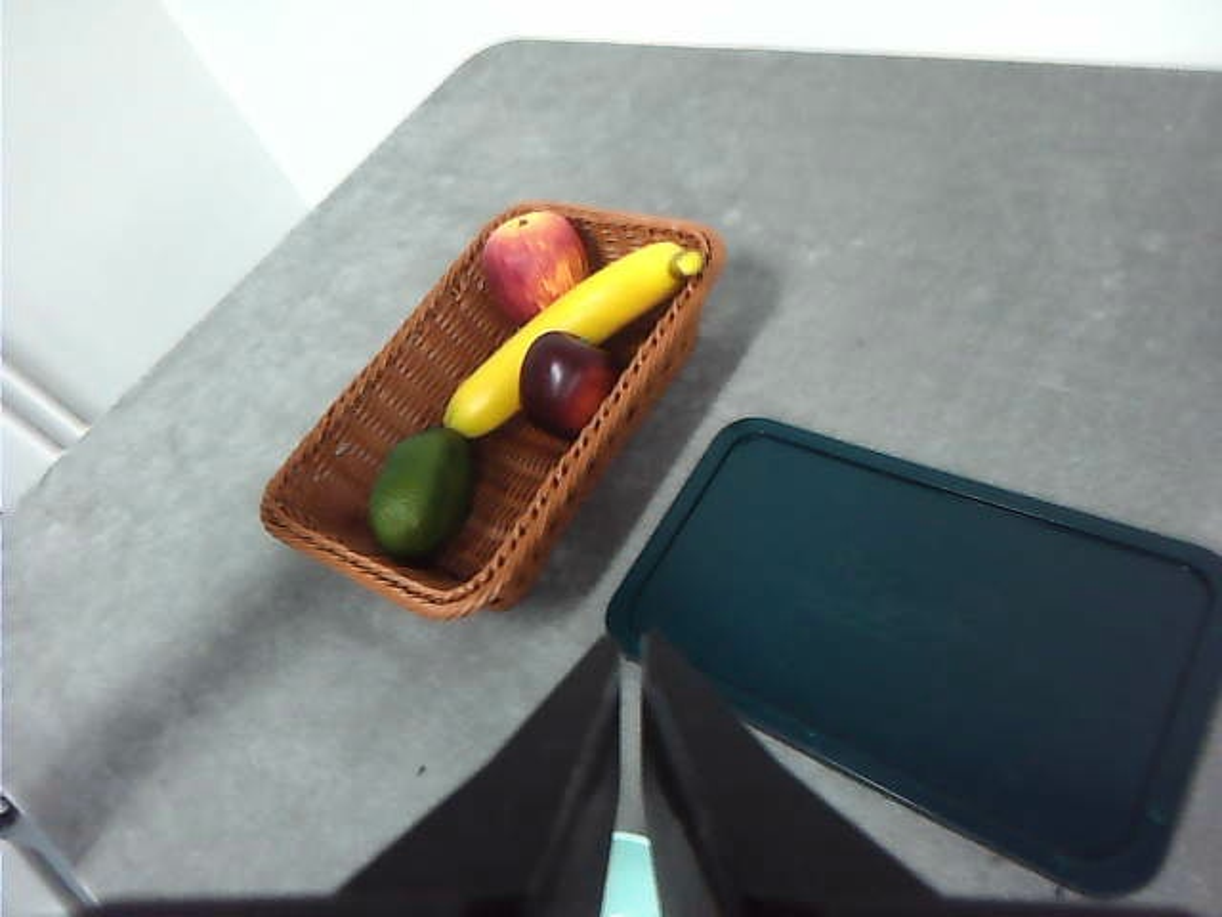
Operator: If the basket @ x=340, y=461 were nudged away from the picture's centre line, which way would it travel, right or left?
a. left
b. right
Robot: a. left
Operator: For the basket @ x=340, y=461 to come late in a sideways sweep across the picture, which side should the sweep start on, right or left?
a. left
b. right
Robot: b. right
